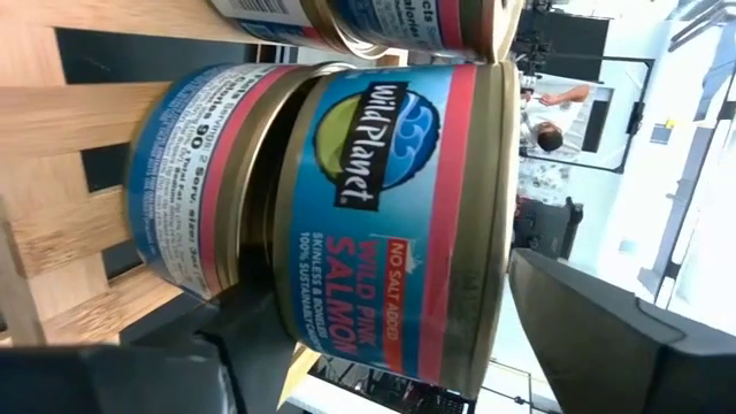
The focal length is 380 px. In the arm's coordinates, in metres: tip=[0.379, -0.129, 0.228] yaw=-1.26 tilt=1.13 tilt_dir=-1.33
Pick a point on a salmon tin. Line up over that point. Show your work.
Salmon tin: pixel (391, 219)
Where the gripper would land: (221, 223)
Error right in the picture ≈ -0.024 m, after correcting for the viewing angle (in raw pixels, the point is right of the landing spot)
Error up in the picture ≈ 0.029 m
Picture right, in the arm's axes = (cos(yaw), sin(yaw)) = (cos(-1.26), sin(-1.26)) = (0.306, -0.952)
Picture up, in the arm's axes = (-sin(yaw), cos(yaw)) = (0.952, 0.306)
Move = error right * picture right + error up * picture up = -0.024 * (0.306, -0.952) + 0.029 * (0.952, 0.306) = (0.020, 0.032) m
New position = tip + move = (0.379, -0.129) + (0.020, 0.032) = (0.399, -0.097) m
Distance to move = sqrt(0.020^2 + 0.032^2) = 0.038 m
Lined up before the move (within 0.02 m)? 0.038 >= 0.02, so no
